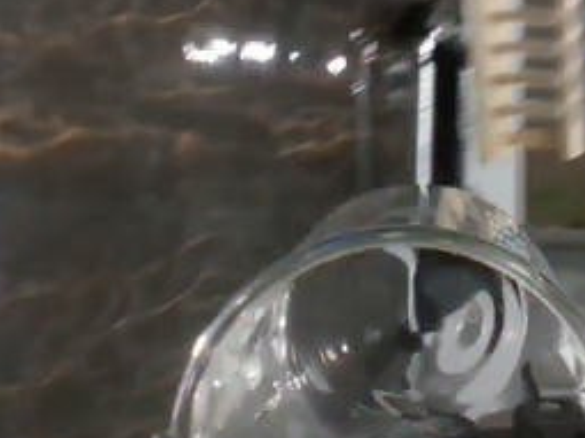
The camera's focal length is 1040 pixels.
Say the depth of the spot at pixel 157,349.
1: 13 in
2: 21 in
2: 21 in

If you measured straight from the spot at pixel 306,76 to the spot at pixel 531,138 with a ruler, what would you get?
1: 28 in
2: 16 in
2: 16 in

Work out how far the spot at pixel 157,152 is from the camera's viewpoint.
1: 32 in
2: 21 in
2: 21 in

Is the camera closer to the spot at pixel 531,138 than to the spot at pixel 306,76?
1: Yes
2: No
2: No

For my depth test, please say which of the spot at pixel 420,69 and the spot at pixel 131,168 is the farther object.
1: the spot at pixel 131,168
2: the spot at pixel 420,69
2: the spot at pixel 420,69

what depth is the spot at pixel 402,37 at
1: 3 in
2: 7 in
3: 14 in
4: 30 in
4: 30 in

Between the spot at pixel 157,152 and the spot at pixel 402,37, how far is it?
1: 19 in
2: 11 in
2: 11 in

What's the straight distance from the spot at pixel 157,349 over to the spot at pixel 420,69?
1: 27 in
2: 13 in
2: 13 in

